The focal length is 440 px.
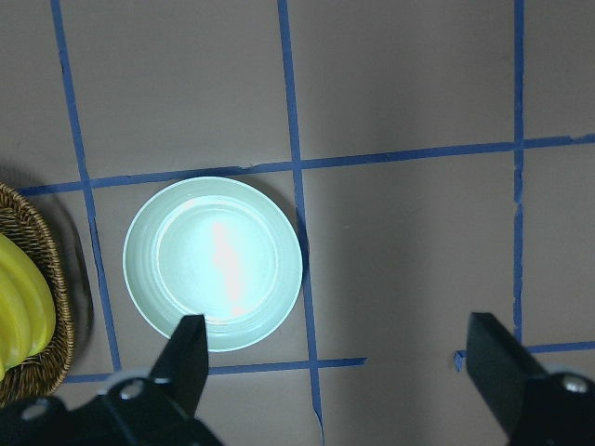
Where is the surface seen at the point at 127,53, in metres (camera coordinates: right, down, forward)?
(-0.185, -0.176, 0.454)

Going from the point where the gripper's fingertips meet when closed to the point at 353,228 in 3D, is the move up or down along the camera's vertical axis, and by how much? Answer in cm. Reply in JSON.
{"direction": "up", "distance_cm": 3.1}

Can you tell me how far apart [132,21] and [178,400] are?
0.45 m

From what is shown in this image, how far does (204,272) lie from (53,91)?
253mm

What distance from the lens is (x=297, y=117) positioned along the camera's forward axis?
46.1cm

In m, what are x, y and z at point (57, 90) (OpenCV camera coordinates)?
(-0.264, -0.140, 0.463)

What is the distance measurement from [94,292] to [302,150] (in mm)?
292

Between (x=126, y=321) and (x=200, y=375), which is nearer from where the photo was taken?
(x=200, y=375)

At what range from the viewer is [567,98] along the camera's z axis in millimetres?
451

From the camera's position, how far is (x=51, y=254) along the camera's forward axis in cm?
46.2

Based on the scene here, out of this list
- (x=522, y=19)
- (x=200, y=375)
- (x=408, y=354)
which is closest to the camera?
(x=200, y=375)

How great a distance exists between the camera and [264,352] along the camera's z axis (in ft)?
1.68

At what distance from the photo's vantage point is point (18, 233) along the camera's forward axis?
0.48 m

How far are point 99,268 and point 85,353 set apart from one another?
110 mm

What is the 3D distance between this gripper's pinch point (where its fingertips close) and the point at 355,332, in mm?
361

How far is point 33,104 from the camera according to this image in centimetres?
46.6

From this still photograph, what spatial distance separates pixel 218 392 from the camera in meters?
0.53

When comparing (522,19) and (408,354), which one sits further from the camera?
(408,354)

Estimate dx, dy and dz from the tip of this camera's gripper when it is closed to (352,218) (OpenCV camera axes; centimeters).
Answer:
(4.1, -4.1, 32.1)

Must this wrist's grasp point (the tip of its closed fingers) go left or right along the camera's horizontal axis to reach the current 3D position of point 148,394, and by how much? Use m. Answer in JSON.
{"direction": "left", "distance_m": 0.047}

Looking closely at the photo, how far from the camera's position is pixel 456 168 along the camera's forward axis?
46.7 cm

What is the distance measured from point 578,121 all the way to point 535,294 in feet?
0.63

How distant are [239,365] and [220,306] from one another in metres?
0.08

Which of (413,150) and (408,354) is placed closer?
(413,150)

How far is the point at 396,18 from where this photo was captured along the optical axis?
0.44 m

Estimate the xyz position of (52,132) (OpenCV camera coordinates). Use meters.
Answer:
(-0.274, -0.097, 0.471)

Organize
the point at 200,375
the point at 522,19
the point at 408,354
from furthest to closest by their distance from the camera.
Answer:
the point at 408,354 > the point at 522,19 > the point at 200,375
